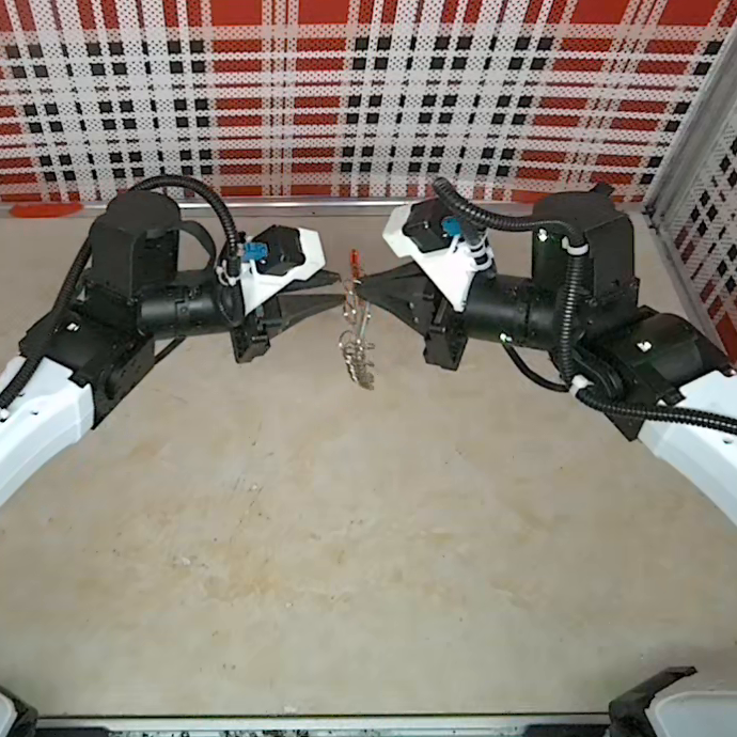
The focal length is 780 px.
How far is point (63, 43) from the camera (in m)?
1.068
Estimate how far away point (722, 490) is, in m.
0.495
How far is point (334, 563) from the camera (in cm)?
88.3
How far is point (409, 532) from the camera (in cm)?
90.5
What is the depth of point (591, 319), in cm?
56.3
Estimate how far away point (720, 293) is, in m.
1.138
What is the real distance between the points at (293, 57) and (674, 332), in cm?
70.0
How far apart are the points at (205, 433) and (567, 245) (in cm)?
57.2
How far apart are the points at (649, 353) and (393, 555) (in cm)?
45.6
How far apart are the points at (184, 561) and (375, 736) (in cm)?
26.5
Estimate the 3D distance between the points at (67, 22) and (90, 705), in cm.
82.0
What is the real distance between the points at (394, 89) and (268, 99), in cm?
18.6
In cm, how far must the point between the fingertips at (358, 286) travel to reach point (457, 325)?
10.5
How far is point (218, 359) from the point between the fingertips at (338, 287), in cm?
12.5
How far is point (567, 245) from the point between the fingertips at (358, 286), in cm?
20.9
